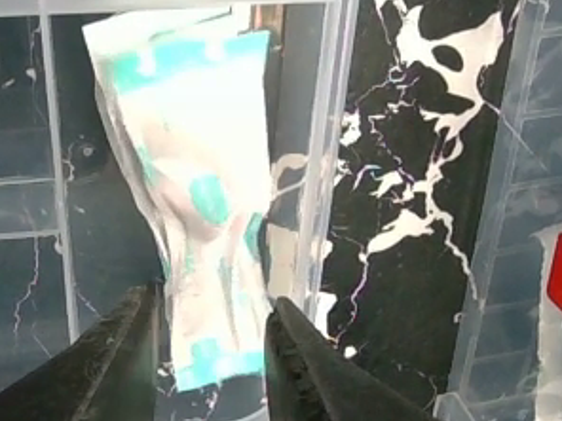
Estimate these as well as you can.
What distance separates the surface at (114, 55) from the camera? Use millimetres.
I'd estimate 142 millimetres.
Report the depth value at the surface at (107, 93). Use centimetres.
14.6 centimetres.
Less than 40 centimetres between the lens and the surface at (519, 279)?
Yes
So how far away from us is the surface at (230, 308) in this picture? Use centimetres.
Looks like 17.8 centimetres.
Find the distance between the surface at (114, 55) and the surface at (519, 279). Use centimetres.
Best guess: 14.5 centimetres.
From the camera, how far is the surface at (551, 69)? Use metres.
Maybe 0.191 metres.
